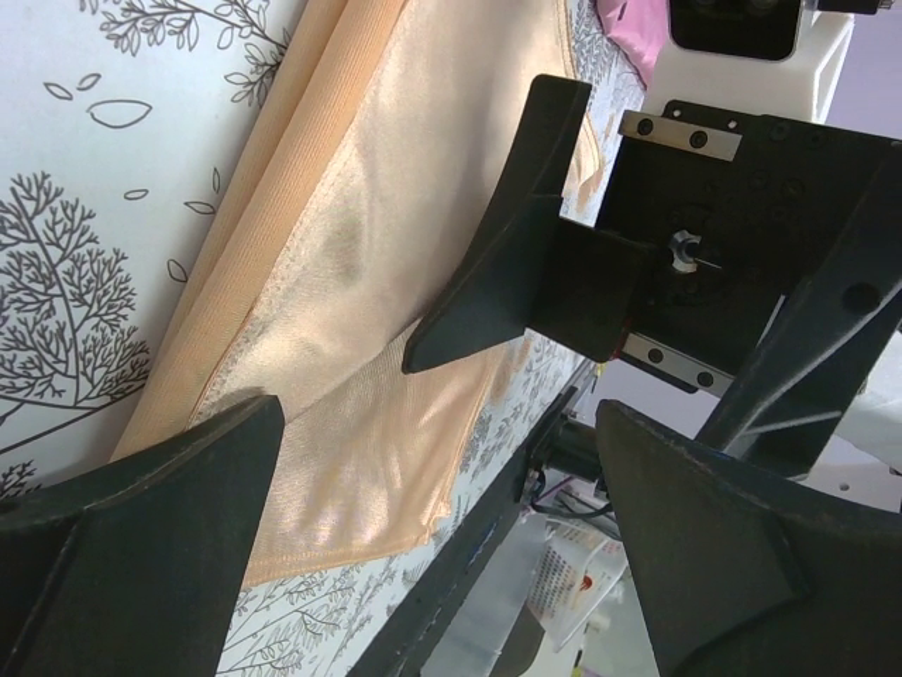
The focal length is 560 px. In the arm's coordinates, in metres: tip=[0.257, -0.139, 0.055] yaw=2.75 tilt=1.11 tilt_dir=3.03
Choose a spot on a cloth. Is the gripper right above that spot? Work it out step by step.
Cloth: pixel (340, 250)
Going straight down, the gripper lands at: (316, 367)
Offset right in the image ≈ 0.016 m
Offset up in the image ≈ 0.032 m
Image right, in the arm's axes = (cos(yaw), sin(yaw)) = (cos(2.75), sin(2.75)) = (-0.924, 0.382)
Image up, in the arm's axes = (-sin(yaw), cos(yaw)) = (-0.382, -0.924)
Move = offset right × image right + offset up × image up = 0.016 × (-0.924, 0.382) + 0.032 × (-0.382, -0.924) = (-0.027, -0.023) m
Goal = tip + move = (0.257, -0.139) + (-0.027, -0.023) = (0.230, -0.162) m
Length of the move = √((-0.027)² + (-0.023)²) = 0.035 m
Lined up (within 0.02 m)? 0.035 ≥ 0.02, so no
